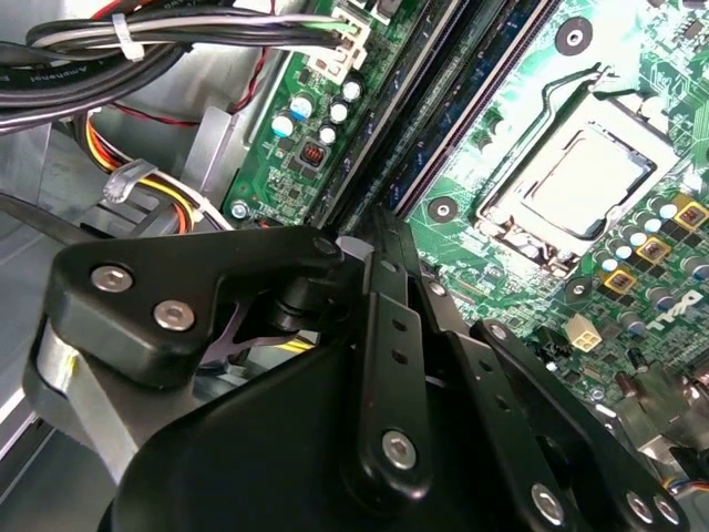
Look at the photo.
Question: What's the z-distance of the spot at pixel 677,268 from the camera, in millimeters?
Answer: 190

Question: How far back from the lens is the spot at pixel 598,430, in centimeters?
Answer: 9.4

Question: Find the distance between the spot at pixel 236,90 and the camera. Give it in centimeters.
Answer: 17.3

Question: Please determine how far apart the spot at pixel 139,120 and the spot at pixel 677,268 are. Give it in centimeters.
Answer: 24.0

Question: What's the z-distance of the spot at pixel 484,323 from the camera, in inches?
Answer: 4.7

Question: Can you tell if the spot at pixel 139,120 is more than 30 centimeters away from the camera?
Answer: nope

